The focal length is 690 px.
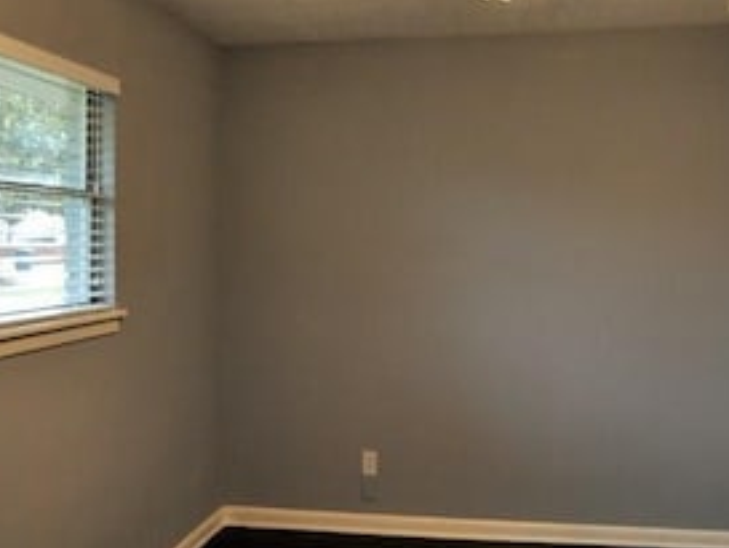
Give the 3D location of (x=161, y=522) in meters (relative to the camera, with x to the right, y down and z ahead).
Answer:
(-0.83, 1.02, 3.02)

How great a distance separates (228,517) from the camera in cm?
357

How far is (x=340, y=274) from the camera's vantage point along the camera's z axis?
3.43 meters

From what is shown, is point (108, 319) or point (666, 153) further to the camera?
point (666, 153)

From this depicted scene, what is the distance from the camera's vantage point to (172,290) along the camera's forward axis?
3.08 meters

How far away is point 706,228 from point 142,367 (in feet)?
8.27

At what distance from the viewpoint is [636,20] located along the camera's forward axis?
9.69 ft

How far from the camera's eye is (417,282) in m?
3.36

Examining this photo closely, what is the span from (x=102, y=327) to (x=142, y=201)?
0.55m

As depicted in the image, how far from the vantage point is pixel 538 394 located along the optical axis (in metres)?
3.27

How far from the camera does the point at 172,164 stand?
10.0ft

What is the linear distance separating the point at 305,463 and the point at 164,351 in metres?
0.95

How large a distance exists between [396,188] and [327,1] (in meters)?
0.95

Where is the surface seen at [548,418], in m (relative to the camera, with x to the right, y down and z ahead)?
(0.87, 0.66, 3.26)

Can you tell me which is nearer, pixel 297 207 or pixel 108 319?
pixel 108 319

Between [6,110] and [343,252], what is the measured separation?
65.5 inches

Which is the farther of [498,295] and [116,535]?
[498,295]

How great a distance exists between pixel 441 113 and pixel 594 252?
0.98 m

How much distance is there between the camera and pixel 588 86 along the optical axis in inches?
124

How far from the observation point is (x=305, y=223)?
3454 millimetres

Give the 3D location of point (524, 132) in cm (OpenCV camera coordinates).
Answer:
(77, -68, 322)
